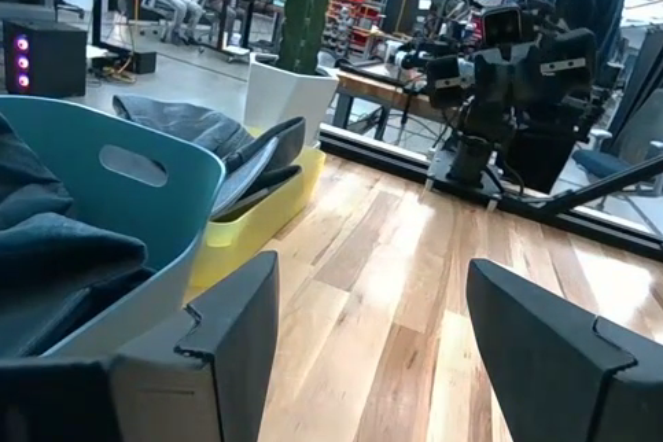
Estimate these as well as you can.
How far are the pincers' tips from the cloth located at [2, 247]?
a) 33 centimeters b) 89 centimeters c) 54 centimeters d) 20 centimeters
d
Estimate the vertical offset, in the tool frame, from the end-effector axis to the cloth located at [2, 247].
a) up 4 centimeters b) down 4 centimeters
b
